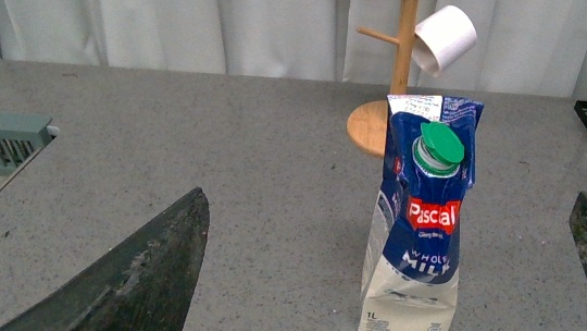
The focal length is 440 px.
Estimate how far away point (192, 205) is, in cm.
9.0
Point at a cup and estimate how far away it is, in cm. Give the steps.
Position in the image: (447, 34)
Endpoints: (415, 60), (468, 16)
Span in the image = √((468 - 415)² + (60 - 16)²) = 69 px
True span ≈ 8.4 cm
Distance from the camera = focal length × true span / span in the image = 440 × 8.4 / 69 = 53.6 cm
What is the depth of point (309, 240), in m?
0.45
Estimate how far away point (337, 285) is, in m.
0.40
